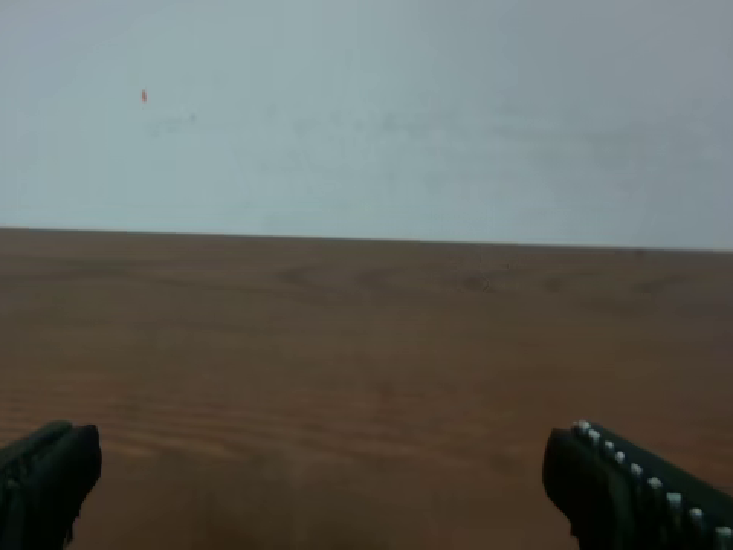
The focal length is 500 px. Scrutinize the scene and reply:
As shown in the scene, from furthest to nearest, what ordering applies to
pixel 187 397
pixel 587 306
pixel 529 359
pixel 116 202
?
1. pixel 116 202
2. pixel 587 306
3. pixel 529 359
4. pixel 187 397

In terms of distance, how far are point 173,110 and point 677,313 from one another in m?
0.582

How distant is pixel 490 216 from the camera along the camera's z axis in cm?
63.3

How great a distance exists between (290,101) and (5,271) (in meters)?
0.364

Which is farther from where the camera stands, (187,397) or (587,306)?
(587,306)

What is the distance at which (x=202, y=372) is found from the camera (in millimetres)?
392

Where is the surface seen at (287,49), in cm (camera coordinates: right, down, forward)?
(-8.5, -24.2, 52.6)

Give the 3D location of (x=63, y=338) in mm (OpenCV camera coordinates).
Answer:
(-267, 56, 414)

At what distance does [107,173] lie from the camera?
22.55 inches

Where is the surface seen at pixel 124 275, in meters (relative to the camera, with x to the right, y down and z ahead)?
(-0.261, 0.001, 0.513)

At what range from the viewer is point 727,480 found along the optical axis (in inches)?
13.59

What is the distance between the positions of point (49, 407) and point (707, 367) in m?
0.540

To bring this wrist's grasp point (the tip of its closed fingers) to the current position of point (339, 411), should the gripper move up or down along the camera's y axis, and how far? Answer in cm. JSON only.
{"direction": "down", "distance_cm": 6.8}

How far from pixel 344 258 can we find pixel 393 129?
0.159 meters

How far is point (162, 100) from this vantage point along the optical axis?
1.769ft

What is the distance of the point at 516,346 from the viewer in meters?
0.459

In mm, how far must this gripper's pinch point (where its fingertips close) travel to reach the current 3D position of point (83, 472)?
48

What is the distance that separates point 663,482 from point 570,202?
1.988 ft

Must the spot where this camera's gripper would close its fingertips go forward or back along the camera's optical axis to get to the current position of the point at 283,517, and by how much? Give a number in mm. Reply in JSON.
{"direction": "forward", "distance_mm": 194}

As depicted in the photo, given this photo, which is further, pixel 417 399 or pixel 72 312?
pixel 72 312

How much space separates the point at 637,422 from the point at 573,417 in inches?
1.86

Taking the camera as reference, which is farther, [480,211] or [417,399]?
[480,211]

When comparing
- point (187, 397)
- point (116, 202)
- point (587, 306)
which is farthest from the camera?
point (116, 202)

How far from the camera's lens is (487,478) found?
32.7cm

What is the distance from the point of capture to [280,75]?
53.7 centimetres

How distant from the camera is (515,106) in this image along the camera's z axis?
0.572m

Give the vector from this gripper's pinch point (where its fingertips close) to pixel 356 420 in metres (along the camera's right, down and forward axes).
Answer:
(0.001, 0.072, 0.267)
